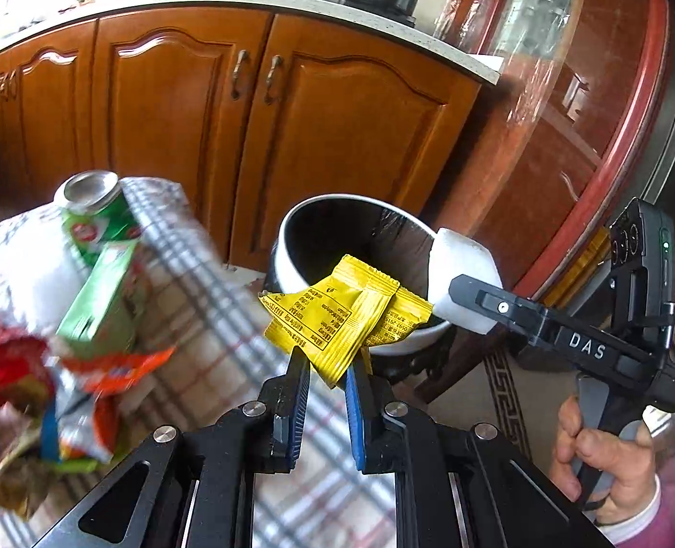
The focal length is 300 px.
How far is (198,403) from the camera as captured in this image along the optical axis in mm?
158

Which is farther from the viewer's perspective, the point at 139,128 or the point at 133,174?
the point at 133,174

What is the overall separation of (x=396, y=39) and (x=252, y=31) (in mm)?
278

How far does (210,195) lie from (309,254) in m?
0.463

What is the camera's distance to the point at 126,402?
12.2 cm

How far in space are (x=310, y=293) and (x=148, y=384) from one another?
0.376ft

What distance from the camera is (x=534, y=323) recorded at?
0.388ft

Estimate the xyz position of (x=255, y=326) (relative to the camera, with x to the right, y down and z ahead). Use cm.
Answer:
(-5.7, 3.7, 20.0)

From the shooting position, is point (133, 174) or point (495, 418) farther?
point (495, 418)

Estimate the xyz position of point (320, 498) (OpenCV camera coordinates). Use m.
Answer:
(-0.008, 0.130, 0.134)

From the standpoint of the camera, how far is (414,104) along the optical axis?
52.9 cm

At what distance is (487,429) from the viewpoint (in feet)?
0.215

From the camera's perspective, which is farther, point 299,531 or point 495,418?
point 495,418

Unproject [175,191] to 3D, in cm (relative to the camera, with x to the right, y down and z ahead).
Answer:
(-21.1, -11.0, 33.4)

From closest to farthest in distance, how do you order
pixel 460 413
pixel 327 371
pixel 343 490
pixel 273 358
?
pixel 327 371, pixel 343 490, pixel 273 358, pixel 460 413

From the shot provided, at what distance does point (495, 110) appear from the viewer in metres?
0.541

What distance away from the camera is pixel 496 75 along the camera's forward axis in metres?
0.432

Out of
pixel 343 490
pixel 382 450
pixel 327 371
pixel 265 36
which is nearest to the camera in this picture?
pixel 382 450

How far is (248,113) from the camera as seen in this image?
1.774ft

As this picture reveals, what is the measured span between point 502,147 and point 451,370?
470 mm

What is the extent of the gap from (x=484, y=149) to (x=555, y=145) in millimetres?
184

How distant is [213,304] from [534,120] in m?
0.607

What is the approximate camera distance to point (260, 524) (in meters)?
0.113
